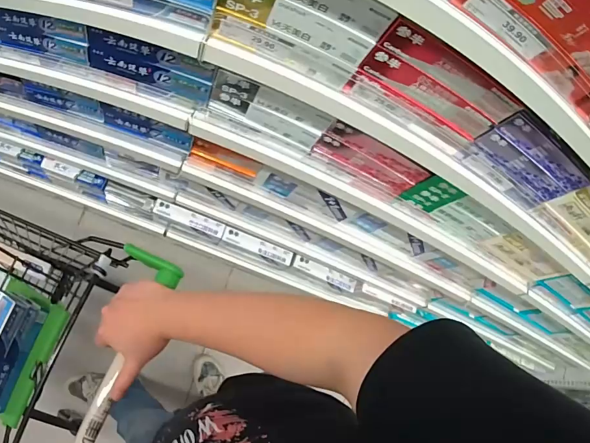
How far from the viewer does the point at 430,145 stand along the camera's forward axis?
1.938 ft

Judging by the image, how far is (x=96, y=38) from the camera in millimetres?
559

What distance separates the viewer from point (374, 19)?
0.43m

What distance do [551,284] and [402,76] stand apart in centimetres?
71.2

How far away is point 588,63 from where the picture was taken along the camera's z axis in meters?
0.34

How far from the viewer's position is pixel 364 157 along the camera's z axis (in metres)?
0.70

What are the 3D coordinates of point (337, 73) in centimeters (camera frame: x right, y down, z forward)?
(6.2, -20.4, 52.4)

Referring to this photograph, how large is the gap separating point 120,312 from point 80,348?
3.051 feet

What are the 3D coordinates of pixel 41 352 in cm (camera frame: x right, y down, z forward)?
(-46.4, 22.9, 59.7)

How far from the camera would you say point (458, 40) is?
0.40 metres

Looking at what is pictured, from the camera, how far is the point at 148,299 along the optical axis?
0.46 metres

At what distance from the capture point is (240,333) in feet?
1.31

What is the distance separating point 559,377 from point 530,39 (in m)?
1.62

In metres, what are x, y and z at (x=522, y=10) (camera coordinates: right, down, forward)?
(0.240, -0.228, 0.326)

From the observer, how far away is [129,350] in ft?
1.43
